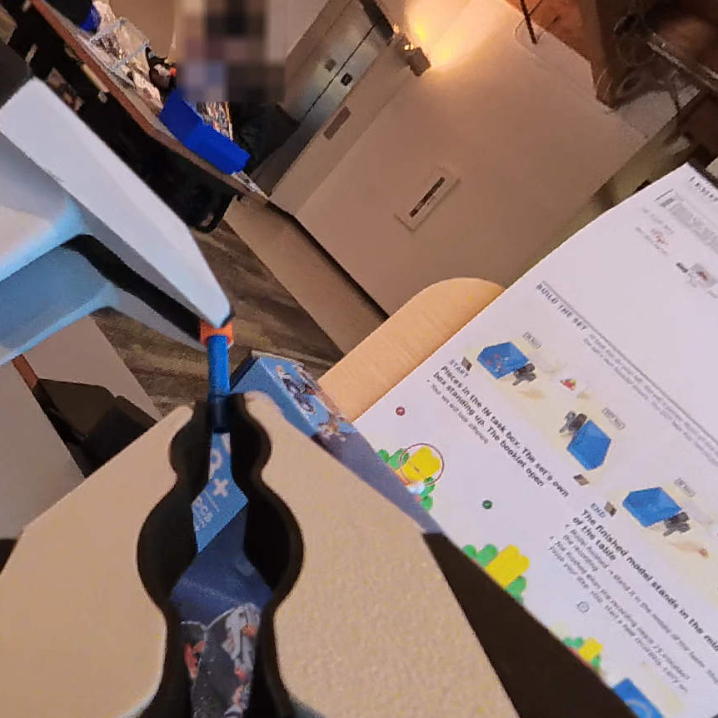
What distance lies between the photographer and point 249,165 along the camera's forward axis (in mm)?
3139

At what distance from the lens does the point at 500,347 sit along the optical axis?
49.7cm

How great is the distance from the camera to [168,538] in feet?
0.310

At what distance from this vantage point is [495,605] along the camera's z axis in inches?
3.33

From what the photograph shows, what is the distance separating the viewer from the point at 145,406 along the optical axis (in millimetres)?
737

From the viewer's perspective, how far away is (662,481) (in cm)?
46.9

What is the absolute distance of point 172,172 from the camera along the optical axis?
2554mm
